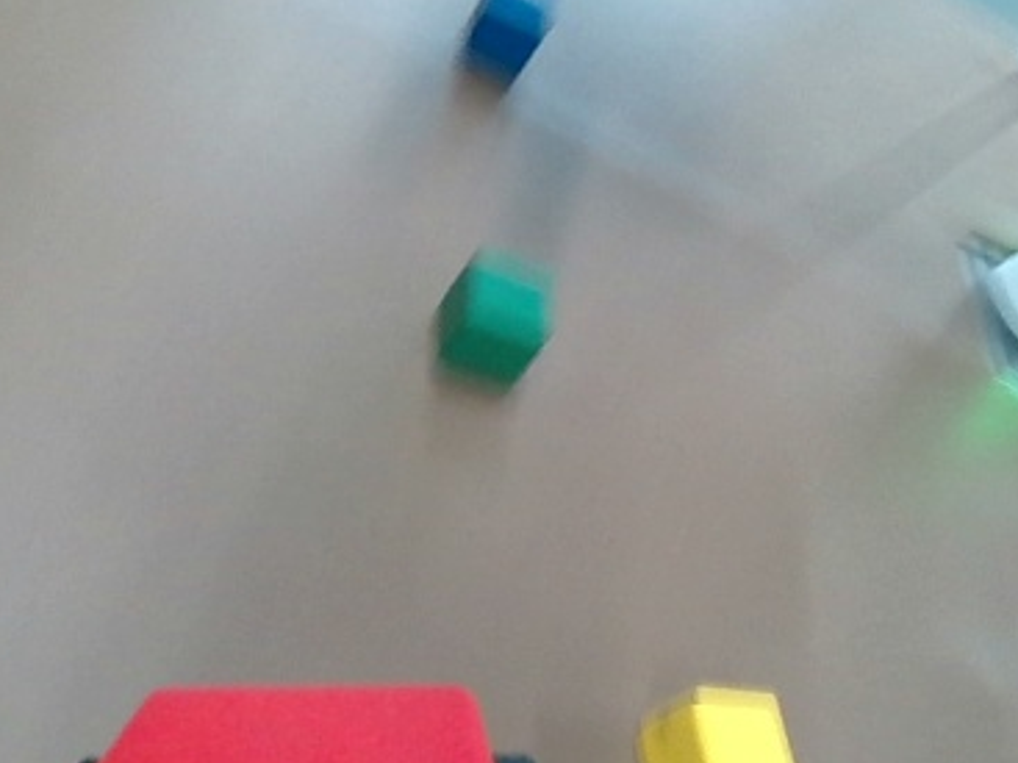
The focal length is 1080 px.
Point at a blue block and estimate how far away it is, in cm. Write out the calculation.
Location: (511, 20)
Opposite edges: (476, 11), (540, 43)
Apparent span = sqrt((540 - 476)^2 + (43 - 11)^2) = 72 px
Actual span: about 5.5 cm
Depth = focal length * actual span / apparent span = 1080 * 5.5 / 72 = 82.5 cm
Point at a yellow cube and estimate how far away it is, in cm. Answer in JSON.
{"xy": [714, 756], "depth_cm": 49.1}
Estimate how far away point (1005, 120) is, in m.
1.291
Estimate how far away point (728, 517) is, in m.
0.662
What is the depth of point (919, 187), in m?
1.068
